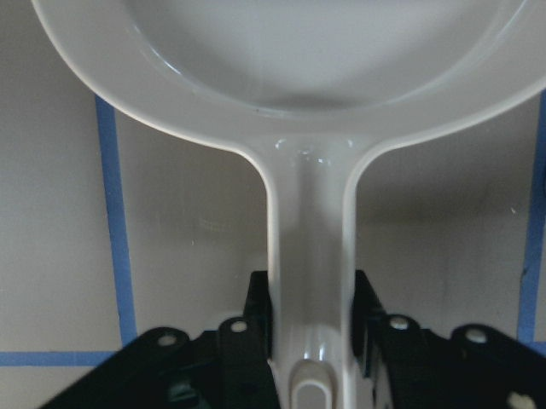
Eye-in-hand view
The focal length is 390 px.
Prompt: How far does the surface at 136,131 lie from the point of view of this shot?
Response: 0.212 m.

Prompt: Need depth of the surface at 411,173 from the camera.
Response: 0.215 m.

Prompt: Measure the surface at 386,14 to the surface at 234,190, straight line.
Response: 0.112 m.

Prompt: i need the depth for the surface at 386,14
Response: 0.167 m.

